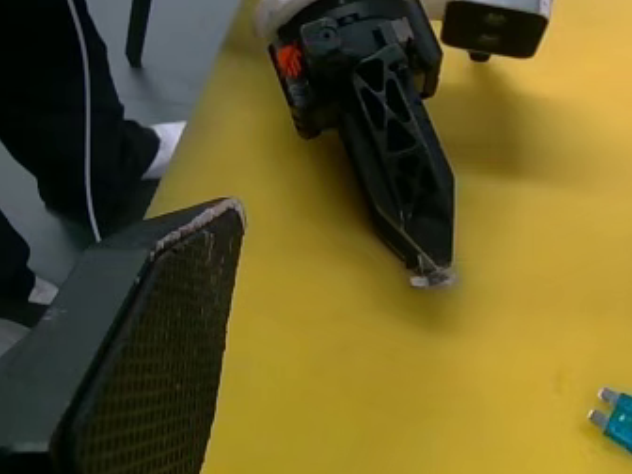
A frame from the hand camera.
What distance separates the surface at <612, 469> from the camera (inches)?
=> About 9.2 inches
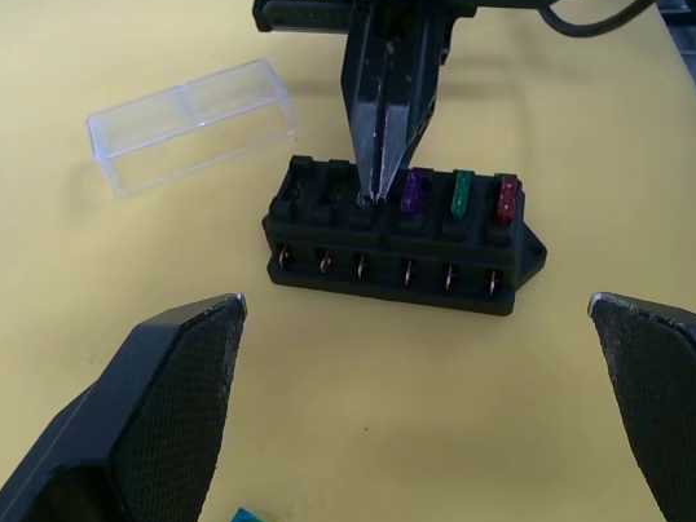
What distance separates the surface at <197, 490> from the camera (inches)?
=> About 3.0 inches
